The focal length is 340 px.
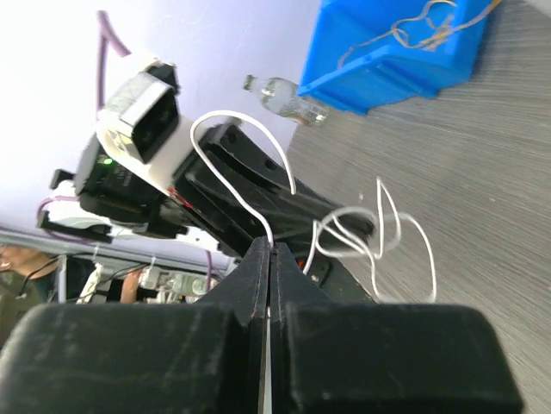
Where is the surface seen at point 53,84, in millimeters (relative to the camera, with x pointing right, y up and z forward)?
(-435, 239, 651)

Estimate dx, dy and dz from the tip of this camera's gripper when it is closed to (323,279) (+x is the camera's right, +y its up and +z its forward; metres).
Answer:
(0.075, -0.095, 0.377)

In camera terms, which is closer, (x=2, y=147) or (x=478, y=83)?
(x=478, y=83)

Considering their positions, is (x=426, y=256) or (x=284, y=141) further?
(x=284, y=141)

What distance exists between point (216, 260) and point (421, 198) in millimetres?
629

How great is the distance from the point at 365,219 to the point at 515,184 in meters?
0.188

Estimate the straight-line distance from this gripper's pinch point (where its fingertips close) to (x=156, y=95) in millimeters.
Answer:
117

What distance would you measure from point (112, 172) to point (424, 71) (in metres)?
0.339

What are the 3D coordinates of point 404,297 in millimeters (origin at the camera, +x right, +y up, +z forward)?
(147, -105, 389)

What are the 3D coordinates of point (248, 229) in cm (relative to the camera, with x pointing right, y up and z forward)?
(-2.0, -1.6, 24.1)

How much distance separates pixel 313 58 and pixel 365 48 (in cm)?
9.8

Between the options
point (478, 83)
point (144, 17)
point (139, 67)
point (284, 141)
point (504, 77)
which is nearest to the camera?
point (139, 67)

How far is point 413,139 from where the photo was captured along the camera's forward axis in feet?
1.436

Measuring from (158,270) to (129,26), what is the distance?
56.9cm

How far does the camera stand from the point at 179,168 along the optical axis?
224 millimetres

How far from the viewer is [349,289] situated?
0.473 meters

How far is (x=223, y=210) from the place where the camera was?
0.230 m

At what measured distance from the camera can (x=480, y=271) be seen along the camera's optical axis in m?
0.318

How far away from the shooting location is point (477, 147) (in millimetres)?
354

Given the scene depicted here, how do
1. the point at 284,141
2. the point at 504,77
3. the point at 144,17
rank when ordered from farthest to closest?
the point at 284,141 > the point at 144,17 > the point at 504,77

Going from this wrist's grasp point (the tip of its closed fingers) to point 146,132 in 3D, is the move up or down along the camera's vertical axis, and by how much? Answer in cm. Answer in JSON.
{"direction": "up", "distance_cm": 6.3}

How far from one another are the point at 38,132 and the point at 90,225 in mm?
324

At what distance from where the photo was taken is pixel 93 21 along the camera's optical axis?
63.1 cm

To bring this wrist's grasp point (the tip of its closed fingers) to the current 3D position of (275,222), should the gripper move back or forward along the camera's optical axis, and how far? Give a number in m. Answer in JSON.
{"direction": "forward", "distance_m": 0.079}

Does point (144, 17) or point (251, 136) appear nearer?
point (144, 17)

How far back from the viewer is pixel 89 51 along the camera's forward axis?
2.122ft

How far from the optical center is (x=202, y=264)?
91.2cm
